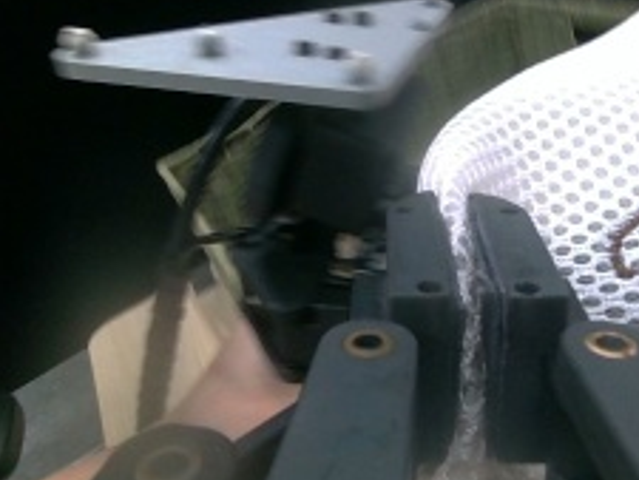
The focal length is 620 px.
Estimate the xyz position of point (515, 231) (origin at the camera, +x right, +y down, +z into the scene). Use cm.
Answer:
(3.0, -0.1, 9.1)

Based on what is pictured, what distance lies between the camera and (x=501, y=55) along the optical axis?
0.60 metres

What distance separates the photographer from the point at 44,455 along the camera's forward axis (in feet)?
4.83

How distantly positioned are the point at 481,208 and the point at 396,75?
3.9 centimetres

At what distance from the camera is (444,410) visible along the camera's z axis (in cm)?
8.1

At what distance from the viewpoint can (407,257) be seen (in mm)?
86

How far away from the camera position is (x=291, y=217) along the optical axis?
15.8cm

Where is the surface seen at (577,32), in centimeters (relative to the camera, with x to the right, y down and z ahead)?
(23.5, -18.8, 52.7)

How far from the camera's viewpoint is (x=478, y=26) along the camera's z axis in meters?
0.58

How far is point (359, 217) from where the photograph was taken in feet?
0.51

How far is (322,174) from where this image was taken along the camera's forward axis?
0.484ft

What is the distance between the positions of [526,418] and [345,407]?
0.03 metres

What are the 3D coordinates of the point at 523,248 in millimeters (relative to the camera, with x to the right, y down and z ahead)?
(29, 1, 86)

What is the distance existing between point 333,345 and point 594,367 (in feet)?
0.09

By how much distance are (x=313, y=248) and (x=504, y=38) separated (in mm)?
514

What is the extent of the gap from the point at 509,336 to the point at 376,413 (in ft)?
0.08

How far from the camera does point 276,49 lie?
13.3 centimetres
